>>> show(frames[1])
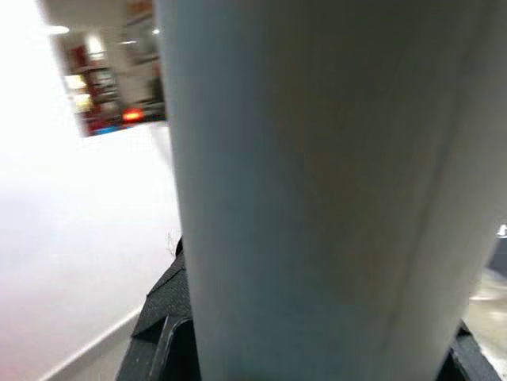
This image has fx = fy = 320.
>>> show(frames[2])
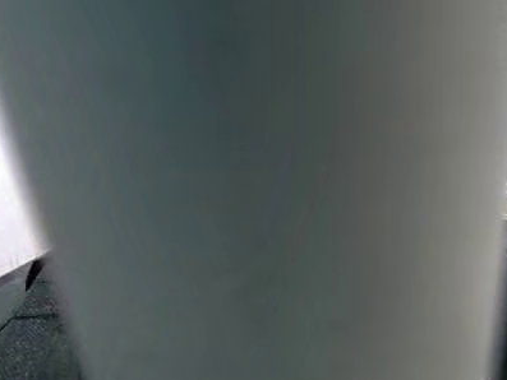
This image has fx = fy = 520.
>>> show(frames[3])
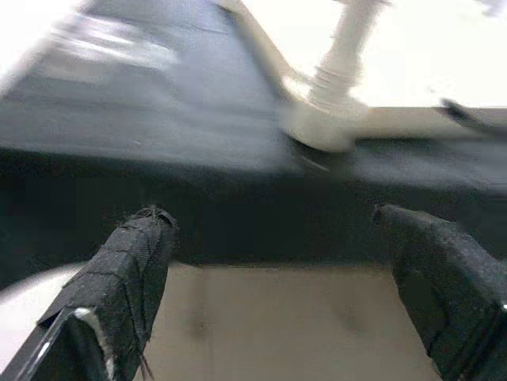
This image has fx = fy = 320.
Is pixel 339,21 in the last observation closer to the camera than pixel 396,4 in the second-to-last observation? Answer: No.
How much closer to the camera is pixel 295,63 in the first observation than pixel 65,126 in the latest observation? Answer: 19.4 cm.
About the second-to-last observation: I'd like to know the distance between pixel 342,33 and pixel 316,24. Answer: 0.2 cm.
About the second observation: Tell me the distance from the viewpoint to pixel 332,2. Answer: 3.8 cm.
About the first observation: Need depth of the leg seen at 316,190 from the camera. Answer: 4.4 cm.
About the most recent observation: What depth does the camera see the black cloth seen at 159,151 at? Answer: 23.5 cm.
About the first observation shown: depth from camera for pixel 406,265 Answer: 4.9 cm.
